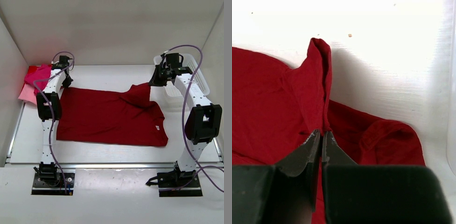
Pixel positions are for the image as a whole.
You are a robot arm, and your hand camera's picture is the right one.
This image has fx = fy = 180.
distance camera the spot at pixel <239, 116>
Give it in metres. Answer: 0.41
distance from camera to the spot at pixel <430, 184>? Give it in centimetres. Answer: 3
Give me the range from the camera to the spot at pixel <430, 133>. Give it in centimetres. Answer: 28
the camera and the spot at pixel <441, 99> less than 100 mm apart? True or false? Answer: False.
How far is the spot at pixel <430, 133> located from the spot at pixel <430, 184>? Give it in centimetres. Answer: 27
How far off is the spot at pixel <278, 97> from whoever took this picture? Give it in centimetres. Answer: 36
